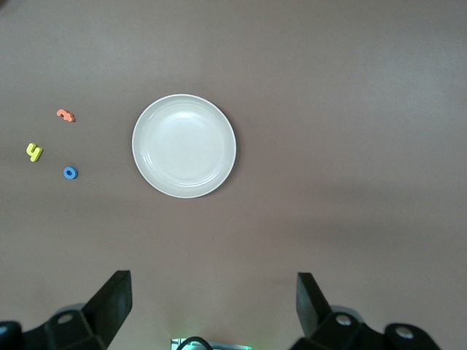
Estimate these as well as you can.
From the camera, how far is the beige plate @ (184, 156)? Around 0.559 m.
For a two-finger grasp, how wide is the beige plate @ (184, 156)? Around 0.201 m.
